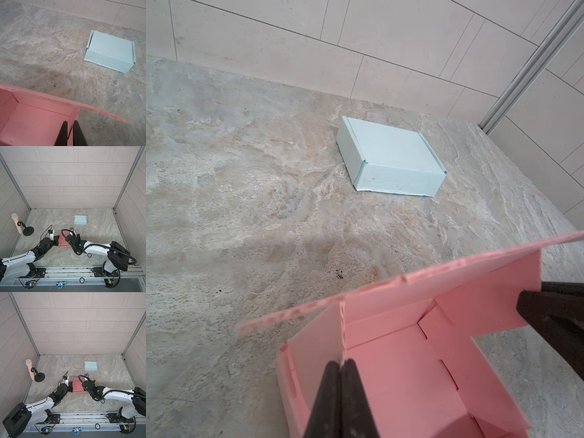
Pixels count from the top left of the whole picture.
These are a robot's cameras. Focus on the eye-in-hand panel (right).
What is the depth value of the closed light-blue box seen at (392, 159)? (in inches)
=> 14.0 inches.
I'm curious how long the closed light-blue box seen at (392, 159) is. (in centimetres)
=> 17.2 centimetres.
